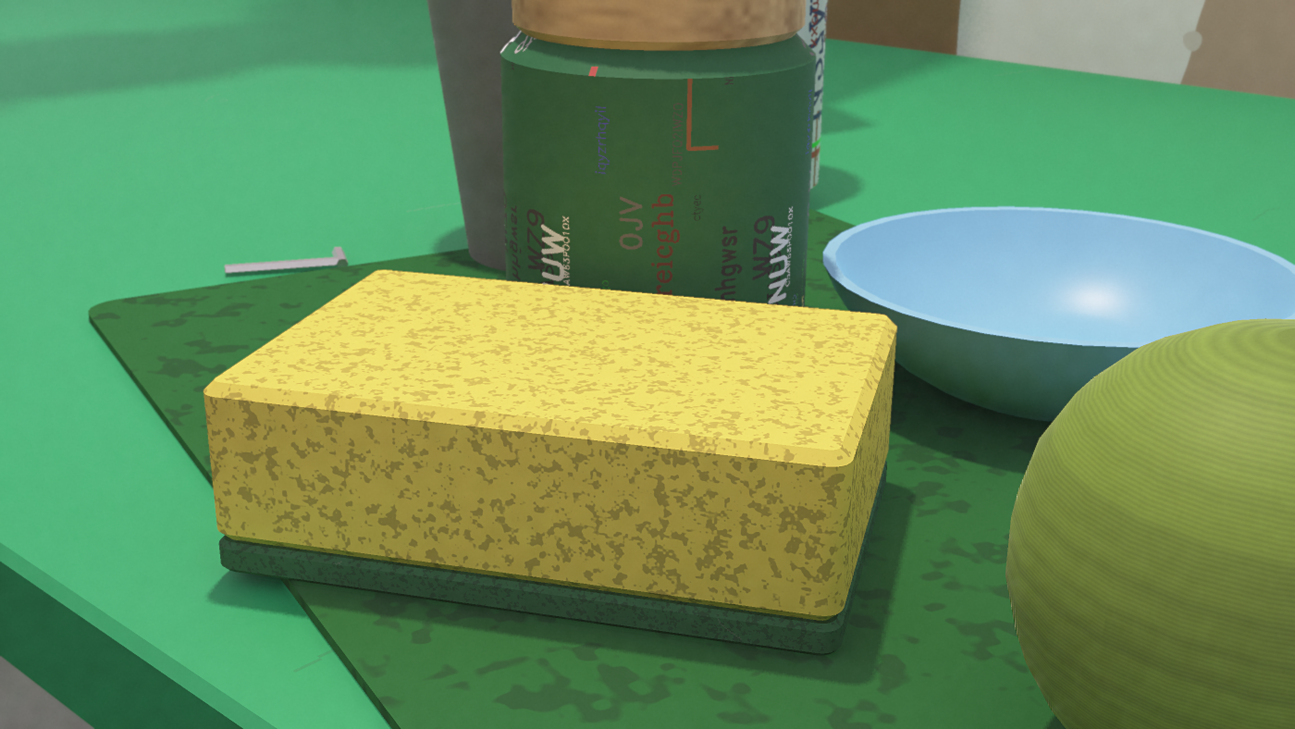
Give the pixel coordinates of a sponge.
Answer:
[564,455]

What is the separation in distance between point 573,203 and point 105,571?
0.119 metres

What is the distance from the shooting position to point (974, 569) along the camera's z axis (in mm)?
278

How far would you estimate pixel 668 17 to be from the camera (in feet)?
1.001

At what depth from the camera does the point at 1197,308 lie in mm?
379

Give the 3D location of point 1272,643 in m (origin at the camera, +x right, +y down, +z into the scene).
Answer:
(0.072, 0.032, 0.174)

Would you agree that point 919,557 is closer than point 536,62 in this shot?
Yes

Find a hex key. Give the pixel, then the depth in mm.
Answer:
[288,265], 455 mm

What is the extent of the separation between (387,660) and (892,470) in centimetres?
12.2

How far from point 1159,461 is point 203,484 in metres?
0.203

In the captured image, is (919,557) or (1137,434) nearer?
(1137,434)

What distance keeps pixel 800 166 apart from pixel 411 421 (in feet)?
0.396

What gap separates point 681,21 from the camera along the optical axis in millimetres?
306

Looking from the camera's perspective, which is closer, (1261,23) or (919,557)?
(919,557)

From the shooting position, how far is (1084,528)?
19.0cm

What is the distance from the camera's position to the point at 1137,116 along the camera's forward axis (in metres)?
0.701

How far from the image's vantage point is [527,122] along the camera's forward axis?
1.061 feet

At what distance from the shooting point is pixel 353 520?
26.2 centimetres

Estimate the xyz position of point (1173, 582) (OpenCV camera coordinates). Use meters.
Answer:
(0.063, 0.026, 0.180)
